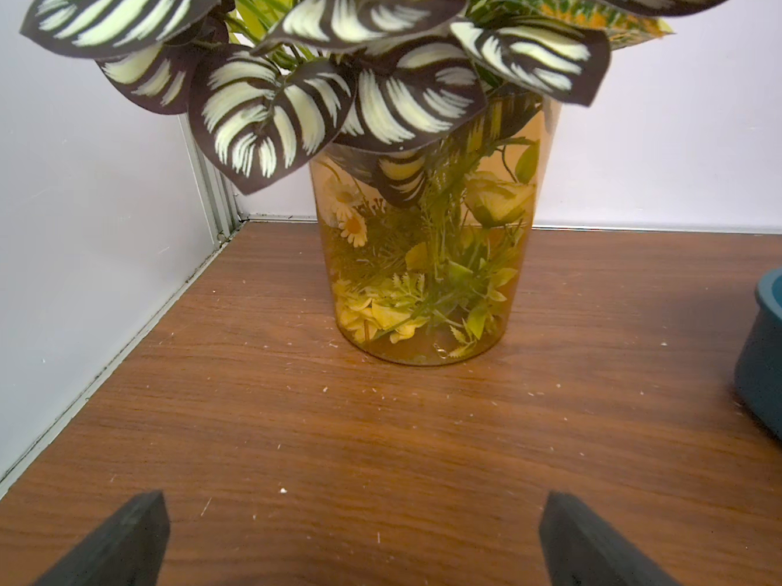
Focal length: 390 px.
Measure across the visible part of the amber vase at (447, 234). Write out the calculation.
Real size ≈ 13.9 cm
Endpoints: (325, 256), (532, 219)
Size in pixels = √((532 - 325)² + (256 - 219)²) = 210 px
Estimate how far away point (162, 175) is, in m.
0.434
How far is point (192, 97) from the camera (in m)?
0.147
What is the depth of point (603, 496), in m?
0.201
